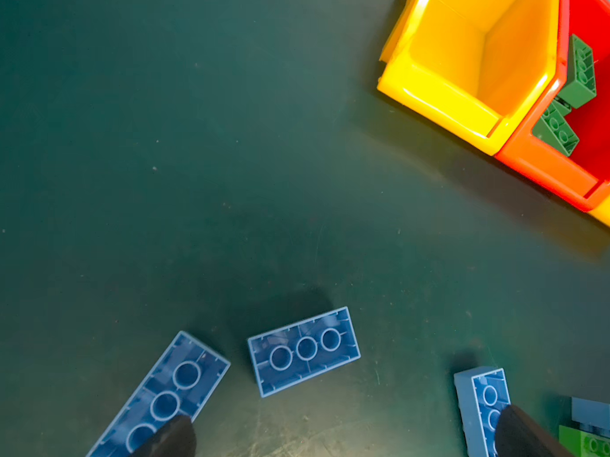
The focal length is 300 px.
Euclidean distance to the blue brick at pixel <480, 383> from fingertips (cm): 17.4
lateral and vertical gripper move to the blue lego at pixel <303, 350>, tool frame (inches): 0.8 left, 1.8 down
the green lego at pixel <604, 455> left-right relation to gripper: right
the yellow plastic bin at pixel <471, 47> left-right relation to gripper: right
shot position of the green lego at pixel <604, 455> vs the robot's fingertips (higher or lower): lower
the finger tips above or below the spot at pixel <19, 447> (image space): above
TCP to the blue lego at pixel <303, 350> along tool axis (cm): 7.6
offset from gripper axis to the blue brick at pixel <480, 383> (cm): 10.8 right, 9.6 down
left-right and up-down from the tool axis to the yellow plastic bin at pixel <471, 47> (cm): 14.7 right, 12.7 up
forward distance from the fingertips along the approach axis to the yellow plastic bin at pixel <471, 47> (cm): 31.3
